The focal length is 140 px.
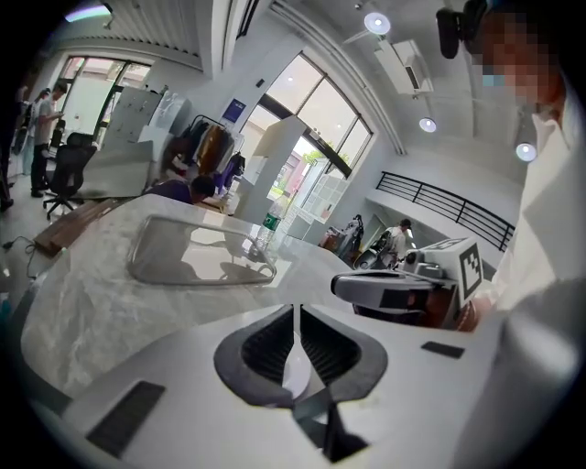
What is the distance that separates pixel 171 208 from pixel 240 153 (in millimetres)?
2618

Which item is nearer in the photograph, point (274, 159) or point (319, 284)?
point (319, 284)

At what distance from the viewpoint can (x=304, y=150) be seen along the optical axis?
12.068ft

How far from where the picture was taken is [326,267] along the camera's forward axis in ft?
2.31

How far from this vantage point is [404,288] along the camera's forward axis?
0.11 meters

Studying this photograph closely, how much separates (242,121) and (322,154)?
2.43m

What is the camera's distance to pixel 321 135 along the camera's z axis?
341.8 cm

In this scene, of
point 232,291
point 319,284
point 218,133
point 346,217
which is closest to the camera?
point 232,291

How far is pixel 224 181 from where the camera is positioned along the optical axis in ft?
8.04

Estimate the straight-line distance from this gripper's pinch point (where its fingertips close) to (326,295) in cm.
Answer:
39.8

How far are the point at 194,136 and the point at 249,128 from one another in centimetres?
138.3

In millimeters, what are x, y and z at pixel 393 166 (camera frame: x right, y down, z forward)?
(3880, -2733, 4432)

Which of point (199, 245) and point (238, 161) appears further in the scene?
point (238, 161)

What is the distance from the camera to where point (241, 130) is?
2511 mm

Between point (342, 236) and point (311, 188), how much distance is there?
1854 millimetres

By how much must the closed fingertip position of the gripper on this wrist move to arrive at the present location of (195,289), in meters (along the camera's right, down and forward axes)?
(-0.200, 0.053, 0.113)

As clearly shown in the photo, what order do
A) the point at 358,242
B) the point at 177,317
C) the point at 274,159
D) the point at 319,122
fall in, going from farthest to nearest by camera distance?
1. the point at 358,242
2. the point at 319,122
3. the point at 274,159
4. the point at 177,317

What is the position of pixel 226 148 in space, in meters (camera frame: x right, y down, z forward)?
(-1.266, -1.608, 2.159)

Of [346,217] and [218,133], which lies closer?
[218,133]

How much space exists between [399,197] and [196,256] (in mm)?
5498

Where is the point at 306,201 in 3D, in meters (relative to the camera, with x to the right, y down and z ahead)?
(0.330, -0.972, 3.932)

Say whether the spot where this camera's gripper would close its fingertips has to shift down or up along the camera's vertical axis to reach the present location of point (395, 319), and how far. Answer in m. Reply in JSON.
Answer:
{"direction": "down", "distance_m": 0.043}

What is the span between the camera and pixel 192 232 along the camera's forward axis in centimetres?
36.7

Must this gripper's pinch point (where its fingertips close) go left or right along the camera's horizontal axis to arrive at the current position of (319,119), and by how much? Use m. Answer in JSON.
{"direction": "right", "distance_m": 0.665}

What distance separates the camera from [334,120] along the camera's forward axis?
3.33 m

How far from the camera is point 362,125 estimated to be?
3776 millimetres

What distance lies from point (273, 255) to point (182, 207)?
412 mm
